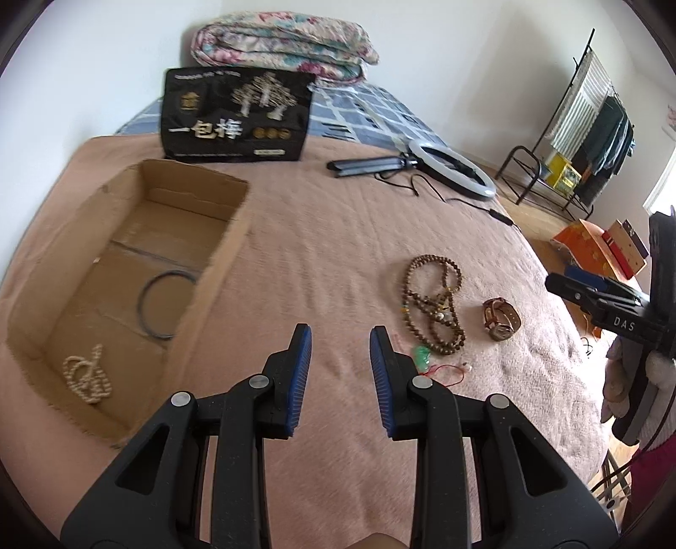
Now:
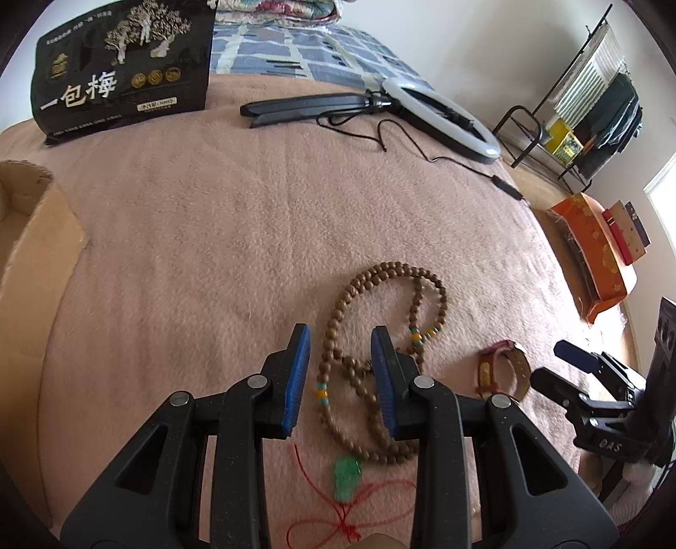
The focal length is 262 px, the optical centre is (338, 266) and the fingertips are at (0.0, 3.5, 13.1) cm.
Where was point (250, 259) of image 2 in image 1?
[360, 248]
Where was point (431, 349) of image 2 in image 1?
[456, 298]
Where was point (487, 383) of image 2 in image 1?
[490, 317]
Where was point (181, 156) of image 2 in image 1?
[299, 190]
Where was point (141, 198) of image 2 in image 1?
[283, 211]
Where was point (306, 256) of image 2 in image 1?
[387, 249]
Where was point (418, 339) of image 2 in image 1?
[449, 290]
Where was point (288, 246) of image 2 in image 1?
[377, 244]
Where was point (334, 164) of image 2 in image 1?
[390, 203]
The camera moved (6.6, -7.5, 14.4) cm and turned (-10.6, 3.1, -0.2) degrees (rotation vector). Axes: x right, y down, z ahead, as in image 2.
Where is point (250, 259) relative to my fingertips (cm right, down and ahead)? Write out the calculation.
Same point in image 1: (360, 248)
Lens distortion: small
With the camera's turn undone = (360, 248) rotated by (10.6, -3.1, 0.2) degrees = (346, 198)
Parallax in x = 346 - 250 = 96 px
Pixels from centre = 346 - 338 = 8 px
Depth = (focal length · move right - pixels from centre · move ahead) / parallax = (262 · 6.6 - 8 · 14.4) / 96 = (1729.2 - 115.2) / 96 = 1614 / 96 = 16.8 cm
Right of the camera ≈ -5.9 cm
Down from the camera ≈ -0.5 cm
Offset = (right, down, depth) - fingertips = (-5.9, -0.5, 16.8) - (0.0, 3.5, 13.1) = (-5.9, -4.0, 3.7) cm
Would the fingertips close on that exact spot? no
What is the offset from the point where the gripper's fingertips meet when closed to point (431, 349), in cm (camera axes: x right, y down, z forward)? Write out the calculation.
Same point in image 1: (456, 298)
Lens distortion: small
With the camera's turn undone = (456, 298) rotated by (10.6, -3.1, 0.2) degrees = (439, 250)
Parallax in y = 250 - 349 = -99 px
Pixels from centre = 250 - 266 = -16 px
Depth = (focal length · move down - pixels from centre · move ahead) / parallax = (262 · (-7.5) - (-16) · 14.4) / (-99) = (-1965 - (-230.4)) / (-99) = -1734.6 / (-99) = 17.5 cm
Right of the camera ≈ 6.7 cm
Down from the camera ≈ 6.0 cm
Offset = (right, down, depth) - fingertips = (6.7, 6.0, 17.5) - (0.0, 3.5, 13.1) = (6.7, 2.5, 4.4) cm
Would the fingertips close on that exact spot? no
